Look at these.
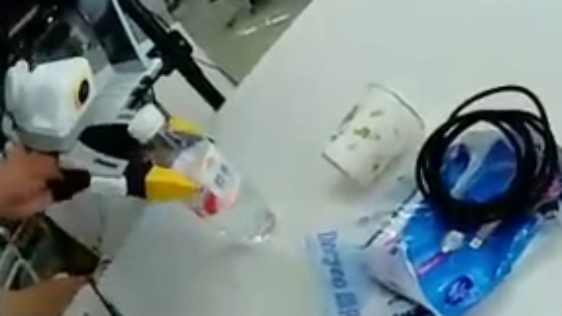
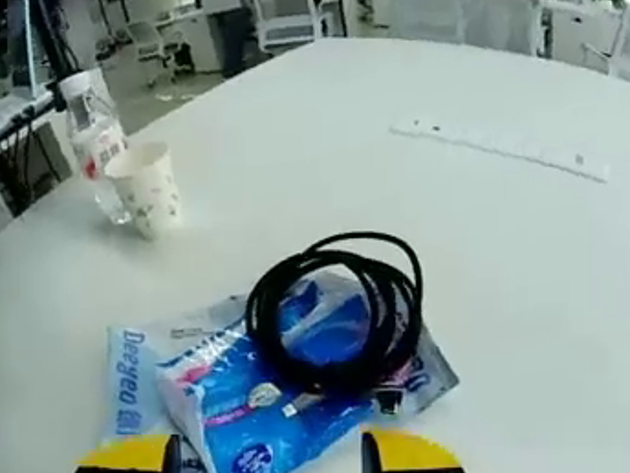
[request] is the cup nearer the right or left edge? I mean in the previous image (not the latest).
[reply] Right
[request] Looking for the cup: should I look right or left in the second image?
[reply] Left
